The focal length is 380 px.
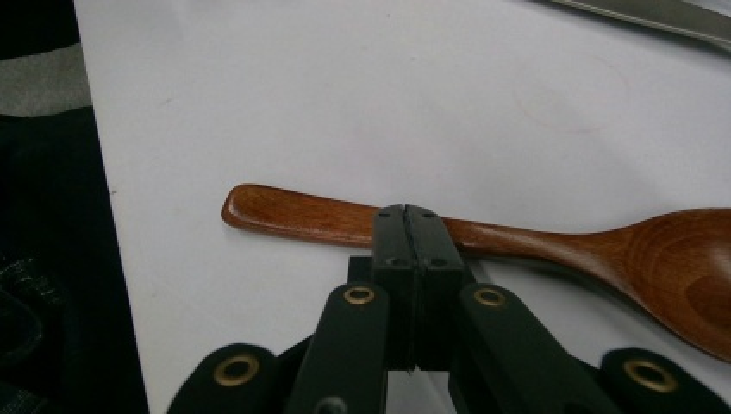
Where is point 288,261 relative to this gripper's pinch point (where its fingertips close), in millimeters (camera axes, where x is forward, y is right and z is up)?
(7, -33, -11)

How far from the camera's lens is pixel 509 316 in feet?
0.204

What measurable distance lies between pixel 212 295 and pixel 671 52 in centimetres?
18.1

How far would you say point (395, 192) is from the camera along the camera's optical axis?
0.126m

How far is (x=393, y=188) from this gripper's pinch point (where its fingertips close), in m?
0.019

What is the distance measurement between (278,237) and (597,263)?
94 mm

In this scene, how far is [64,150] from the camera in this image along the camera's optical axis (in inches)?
10.38

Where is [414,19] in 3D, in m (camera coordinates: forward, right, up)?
(0.164, 0.022, 0.082)

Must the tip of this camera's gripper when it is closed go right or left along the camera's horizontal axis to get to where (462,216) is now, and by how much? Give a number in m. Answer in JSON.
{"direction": "right", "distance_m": 0.022}

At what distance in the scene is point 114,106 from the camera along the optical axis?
167 mm

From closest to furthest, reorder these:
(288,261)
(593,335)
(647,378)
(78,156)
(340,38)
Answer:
(647,378) → (593,335) → (288,261) → (340,38) → (78,156)

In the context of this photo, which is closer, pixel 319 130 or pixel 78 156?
pixel 319 130

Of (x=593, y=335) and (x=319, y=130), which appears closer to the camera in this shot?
(x=593, y=335)

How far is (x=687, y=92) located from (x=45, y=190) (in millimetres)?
338

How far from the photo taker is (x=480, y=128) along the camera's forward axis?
0.434 feet

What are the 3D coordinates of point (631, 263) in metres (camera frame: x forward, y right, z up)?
(0.097, 0.069, -0.015)

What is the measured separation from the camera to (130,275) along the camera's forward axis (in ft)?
0.412

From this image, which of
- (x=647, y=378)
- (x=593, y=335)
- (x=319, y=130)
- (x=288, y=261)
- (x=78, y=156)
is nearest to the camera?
(x=647, y=378)

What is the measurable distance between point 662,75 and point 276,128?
0.463 feet

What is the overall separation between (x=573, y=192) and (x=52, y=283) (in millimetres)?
257

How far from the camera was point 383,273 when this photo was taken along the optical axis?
72mm

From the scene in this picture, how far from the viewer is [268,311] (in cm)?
11.3

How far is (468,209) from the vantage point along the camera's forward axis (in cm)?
11.9

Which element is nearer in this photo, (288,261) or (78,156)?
(288,261)

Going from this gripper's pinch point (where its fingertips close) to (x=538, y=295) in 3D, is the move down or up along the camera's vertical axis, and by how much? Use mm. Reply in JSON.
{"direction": "down", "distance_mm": 18}

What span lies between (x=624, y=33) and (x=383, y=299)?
0.148m

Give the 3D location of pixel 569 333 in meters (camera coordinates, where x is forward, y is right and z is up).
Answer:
(0.098, 0.054, -0.033)
